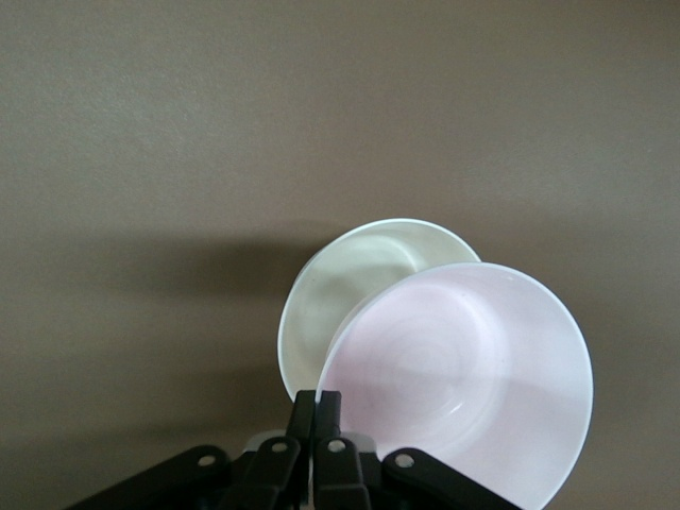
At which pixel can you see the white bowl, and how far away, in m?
[351,288], 0.237 m

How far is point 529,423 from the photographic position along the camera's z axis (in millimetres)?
179

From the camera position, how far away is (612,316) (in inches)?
12.18

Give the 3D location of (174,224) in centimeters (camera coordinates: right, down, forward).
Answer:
(-8.5, -1.8, 20.6)

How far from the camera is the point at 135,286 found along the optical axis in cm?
20.6

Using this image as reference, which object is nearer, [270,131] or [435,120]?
[270,131]

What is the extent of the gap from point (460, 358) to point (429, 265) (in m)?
0.067

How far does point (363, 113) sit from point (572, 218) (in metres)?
0.165

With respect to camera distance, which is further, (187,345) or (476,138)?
(476,138)

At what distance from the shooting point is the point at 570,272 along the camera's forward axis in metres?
0.289

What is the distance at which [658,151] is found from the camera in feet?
0.964

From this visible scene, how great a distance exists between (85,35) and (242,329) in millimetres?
157

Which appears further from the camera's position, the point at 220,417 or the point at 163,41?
the point at 220,417

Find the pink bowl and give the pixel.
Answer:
(468, 372)

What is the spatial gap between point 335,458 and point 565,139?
0.829 feet

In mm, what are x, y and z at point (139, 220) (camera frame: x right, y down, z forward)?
(-100, -19, 201)

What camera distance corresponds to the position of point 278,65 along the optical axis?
0.677ft

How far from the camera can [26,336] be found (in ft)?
0.642

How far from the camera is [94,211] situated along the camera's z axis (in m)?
0.195
